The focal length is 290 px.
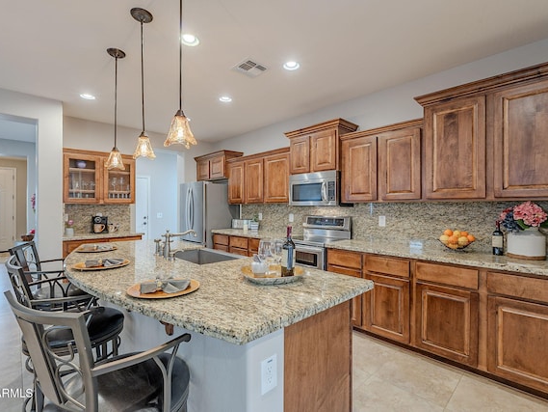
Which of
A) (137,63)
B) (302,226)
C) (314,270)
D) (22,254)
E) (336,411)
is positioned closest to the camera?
(336,411)

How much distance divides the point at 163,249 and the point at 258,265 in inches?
37.7

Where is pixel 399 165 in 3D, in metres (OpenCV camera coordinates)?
(1.32, -0.43, 3.06)

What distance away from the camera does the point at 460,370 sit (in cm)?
238

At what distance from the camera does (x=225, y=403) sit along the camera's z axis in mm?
1170

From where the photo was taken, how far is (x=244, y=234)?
4457 millimetres

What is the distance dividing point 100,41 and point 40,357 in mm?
2499

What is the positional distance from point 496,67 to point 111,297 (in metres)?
3.56

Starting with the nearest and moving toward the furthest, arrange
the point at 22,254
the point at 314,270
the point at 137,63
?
the point at 314,270 < the point at 22,254 < the point at 137,63

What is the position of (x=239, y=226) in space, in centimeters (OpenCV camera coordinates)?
(-65, 37, 533)

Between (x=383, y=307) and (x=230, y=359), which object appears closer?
(x=230, y=359)

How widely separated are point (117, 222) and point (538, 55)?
229 inches

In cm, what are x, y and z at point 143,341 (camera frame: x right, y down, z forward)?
(-83, 85, 182)

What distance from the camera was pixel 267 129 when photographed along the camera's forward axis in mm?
5038

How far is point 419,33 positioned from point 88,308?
125 inches

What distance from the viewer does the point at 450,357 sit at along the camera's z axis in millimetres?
2406

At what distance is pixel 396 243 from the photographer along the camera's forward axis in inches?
129

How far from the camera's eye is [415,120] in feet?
9.61

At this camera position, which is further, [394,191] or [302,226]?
[302,226]

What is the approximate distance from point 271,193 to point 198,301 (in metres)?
3.33

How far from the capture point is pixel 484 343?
2229 mm

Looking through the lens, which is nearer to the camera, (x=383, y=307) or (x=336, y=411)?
(x=336, y=411)

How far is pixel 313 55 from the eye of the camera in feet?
8.82
